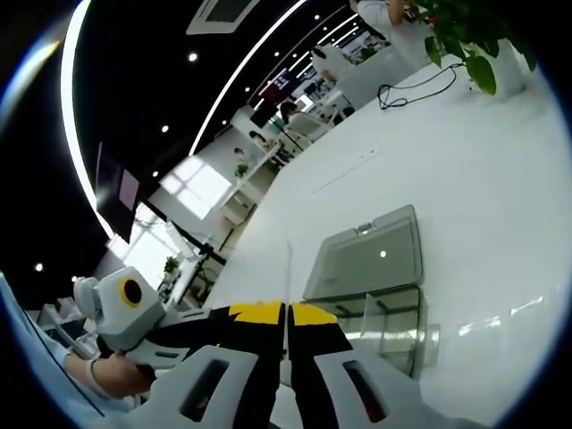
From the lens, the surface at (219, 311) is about 0.16 m away.
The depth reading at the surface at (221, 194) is 5.17 m.
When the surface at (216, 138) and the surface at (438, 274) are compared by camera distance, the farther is the surface at (216, 138).
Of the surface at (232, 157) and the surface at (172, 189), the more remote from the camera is the surface at (232, 157).
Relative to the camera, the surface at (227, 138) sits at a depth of 5.79 m.
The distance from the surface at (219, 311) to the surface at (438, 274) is 0.23 m.
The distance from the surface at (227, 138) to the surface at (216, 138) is 0.38 m.
